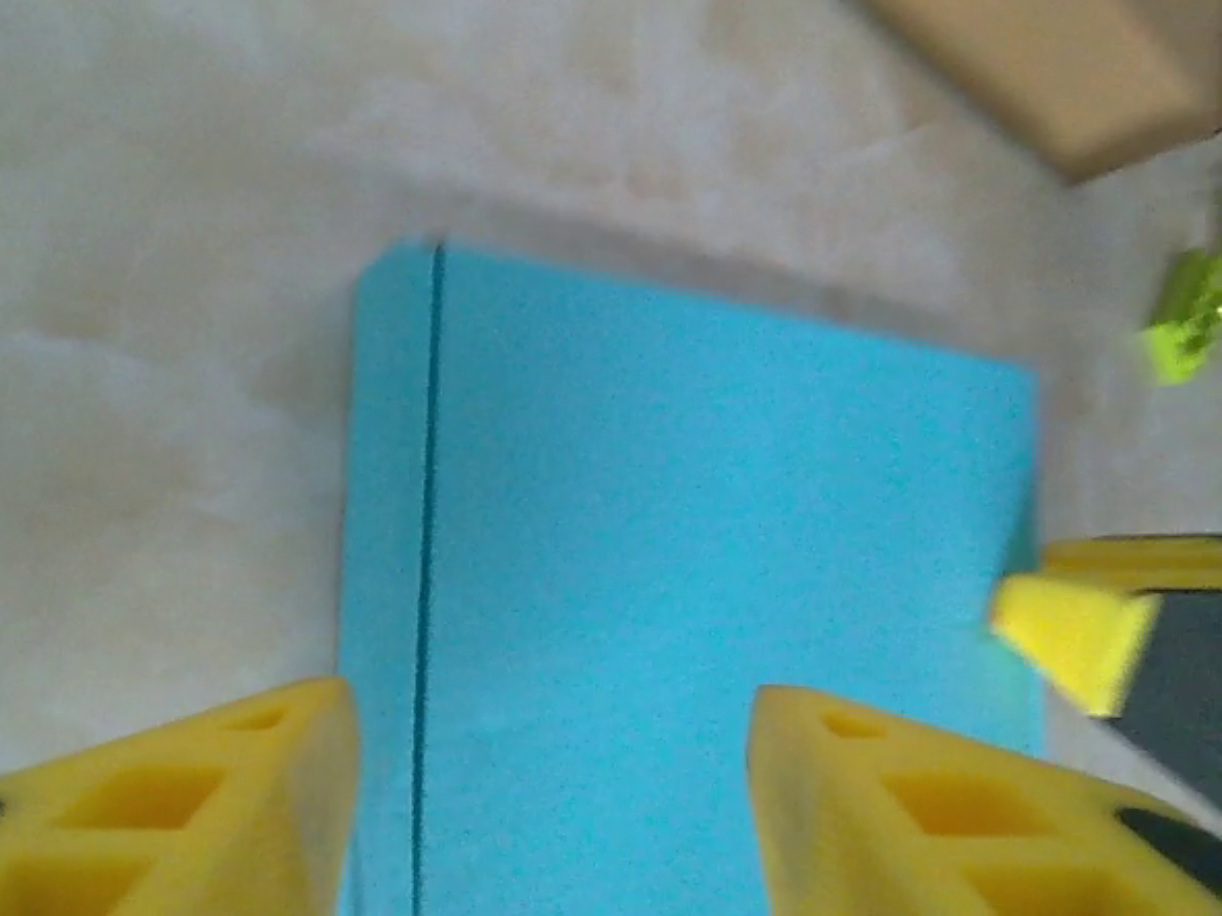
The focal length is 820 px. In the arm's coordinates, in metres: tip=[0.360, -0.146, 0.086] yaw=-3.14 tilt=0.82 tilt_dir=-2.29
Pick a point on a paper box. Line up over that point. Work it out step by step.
Paper box: at (704, 586)
Going straight down, the gripper lands at: (400, 671)
Gap right in the picture ≈ 0.064 m
Gap up in the picture ≈ 0.011 m
Picture right, in the arm's axes = (cos(yaw), sin(yaw)) = (cos(-3.14), sin(-3.14)) = (-1.000, -0.002)
Picture up, in the arm's axes = (-sin(yaw), cos(yaw)) = (0.002, -1.000)
Move = gap right * picture right + gap up * picture up = 0.064 * (-1.000, -0.002) + 0.011 * (0.002, -1.000) = (-0.064, -0.011) m
Target = tip + move = (0.360, -0.146) + (-0.064, -0.011) = (0.296, -0.157) m
Length of the move = sqrt((-0.064)^2 + (-0.011)^2) = 0.065 m
Lined up before moving (within 0.02 m)? 0.065 >= 0.02, so no
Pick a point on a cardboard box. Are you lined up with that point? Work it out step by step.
Cardboard box: at (1057, 25)
Going straight down, the gripper lands at: (400, 671)
Gap right in the picture ≈ 0.201 m
Gap up in the picture ≈ 0.177 m
Picture right, in the arm's axes = (cos(yaw), sin(yaw)) = (cos(-3.14), sin(-3.14)) = (-1.000, -0.002)
Picture up, in the arm's axes = (-sin(yaw), cos(yaw)) = (0.002, -1.000)
Move = gap right * picture right + gap up * picture up = 0.201 * (-1.000, -0.002) + 0.177 * (0.002, -1.000) = (-0.201, -0.177) m
Target = tip + move = (0.360, -0.146) + (-0.201, -0.177) = (0.159, -0.323) m
Length of the move = sqrt((-0.201)^2 + (-0.177)^2) = 0.268 m
Lined up (within 0.02 m)? 0.268 >= 0.02, so no
